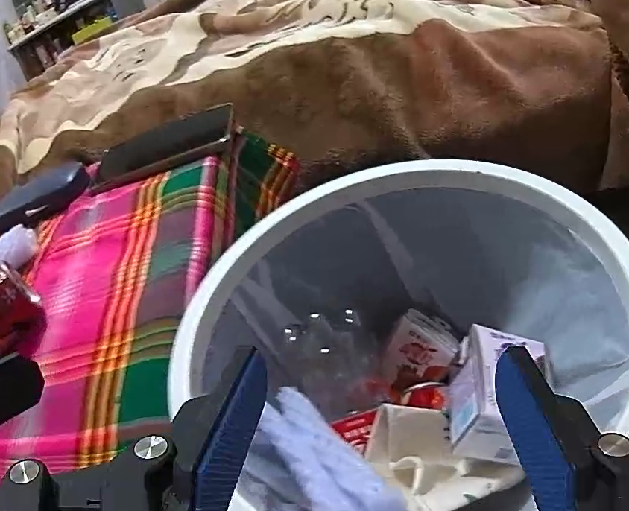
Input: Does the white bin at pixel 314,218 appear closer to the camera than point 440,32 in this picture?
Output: Yep
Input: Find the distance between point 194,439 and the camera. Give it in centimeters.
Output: 8 centimeters
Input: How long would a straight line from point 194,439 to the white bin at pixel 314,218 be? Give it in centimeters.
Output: 22 centimeters
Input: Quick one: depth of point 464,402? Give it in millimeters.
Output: 219 millimeters
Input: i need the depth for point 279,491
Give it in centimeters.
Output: 20 centimeters
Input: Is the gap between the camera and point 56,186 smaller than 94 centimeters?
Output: Yep
